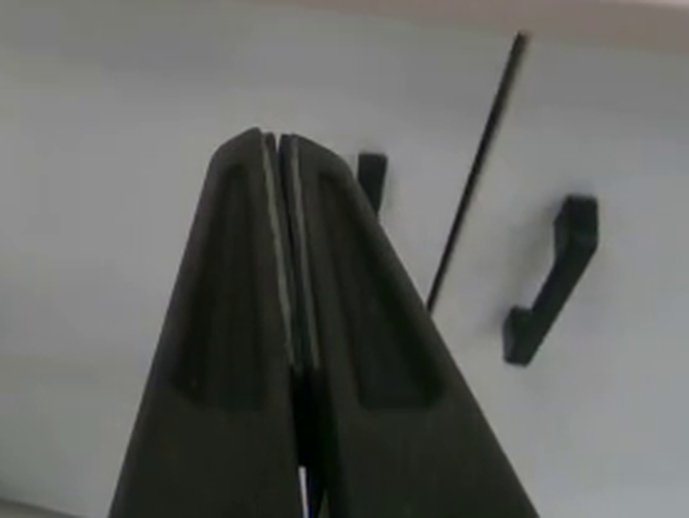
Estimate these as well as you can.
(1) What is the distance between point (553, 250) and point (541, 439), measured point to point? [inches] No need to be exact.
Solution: They're about 8 in apart.
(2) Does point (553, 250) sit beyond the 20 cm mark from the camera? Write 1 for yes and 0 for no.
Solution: 1
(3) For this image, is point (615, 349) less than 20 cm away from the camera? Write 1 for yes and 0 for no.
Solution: 0
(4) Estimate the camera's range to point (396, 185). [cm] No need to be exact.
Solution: 33 cm.
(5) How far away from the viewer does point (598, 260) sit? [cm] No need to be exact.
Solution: Roughly 36 cm from the viewpoint.
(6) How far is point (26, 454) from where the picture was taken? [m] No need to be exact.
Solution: I'd say 0.69 m.
